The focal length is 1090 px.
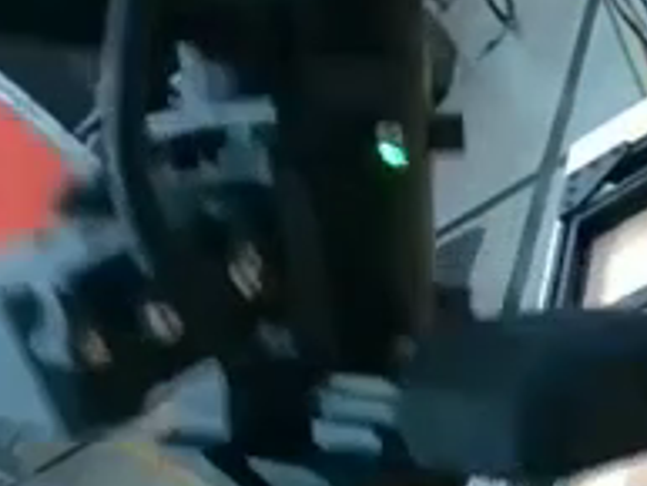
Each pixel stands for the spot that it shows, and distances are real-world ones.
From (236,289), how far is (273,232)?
0.015 meters

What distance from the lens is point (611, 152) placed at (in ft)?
2.757

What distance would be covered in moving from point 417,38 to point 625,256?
526 millimetres

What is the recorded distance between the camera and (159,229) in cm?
20.9

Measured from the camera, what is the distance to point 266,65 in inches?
9.28

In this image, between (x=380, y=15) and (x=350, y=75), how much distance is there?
1.5 cm

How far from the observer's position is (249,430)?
0.257 meters

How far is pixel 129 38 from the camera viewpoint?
215 millimetres

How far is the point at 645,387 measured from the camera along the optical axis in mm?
196

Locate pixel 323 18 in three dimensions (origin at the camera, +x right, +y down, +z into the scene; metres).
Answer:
(0.001, -0.047, 0.237)

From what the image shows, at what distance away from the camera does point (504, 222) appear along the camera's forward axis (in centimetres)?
335.7

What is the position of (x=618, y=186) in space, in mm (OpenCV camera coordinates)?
(220, -43, 794)

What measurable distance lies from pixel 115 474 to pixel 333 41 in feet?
13.659

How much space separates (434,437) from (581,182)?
2.199 feet

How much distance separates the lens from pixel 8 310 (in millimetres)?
209

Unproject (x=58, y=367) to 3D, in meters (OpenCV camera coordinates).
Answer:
(-0.046, 0.022, 0.202)

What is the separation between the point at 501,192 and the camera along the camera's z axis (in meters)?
3.577
